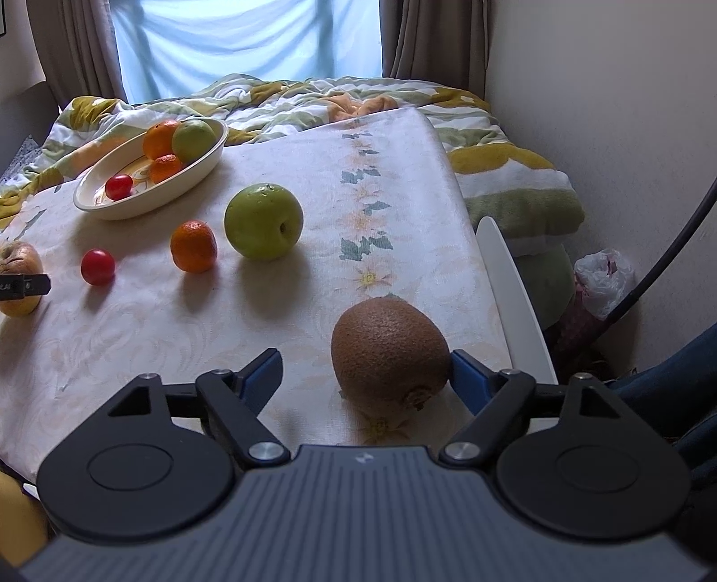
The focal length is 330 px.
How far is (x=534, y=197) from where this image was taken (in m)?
0.449

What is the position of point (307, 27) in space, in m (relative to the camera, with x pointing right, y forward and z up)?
(-0.244, 1.162, 1.093)

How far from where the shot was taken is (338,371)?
0.124 metres

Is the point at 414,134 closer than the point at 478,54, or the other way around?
the point at 414,134

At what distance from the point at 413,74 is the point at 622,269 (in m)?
1.126

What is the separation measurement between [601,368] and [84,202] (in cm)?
94.4

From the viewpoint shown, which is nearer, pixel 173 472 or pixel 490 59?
pixel 173 472

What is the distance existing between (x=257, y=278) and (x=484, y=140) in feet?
2.301

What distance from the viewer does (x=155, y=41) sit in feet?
3.497

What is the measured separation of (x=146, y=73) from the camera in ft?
3.852

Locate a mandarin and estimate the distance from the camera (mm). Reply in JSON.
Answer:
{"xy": [193, 246], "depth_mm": 200}

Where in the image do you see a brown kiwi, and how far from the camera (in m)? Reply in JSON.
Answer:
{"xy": [387, 351], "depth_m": 0.115}

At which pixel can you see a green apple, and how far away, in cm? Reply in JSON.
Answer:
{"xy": [263, 221], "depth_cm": 19.6}

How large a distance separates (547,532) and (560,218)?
514mm

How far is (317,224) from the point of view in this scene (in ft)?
0.819

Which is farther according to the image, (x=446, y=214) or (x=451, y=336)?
(x=446, y=214)

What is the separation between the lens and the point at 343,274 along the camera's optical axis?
214mm

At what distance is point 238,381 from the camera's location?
0.310ft

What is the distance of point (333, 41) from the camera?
1224 mm

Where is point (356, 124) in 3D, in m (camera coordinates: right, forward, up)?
(-0.007, 0.384, 0.187)
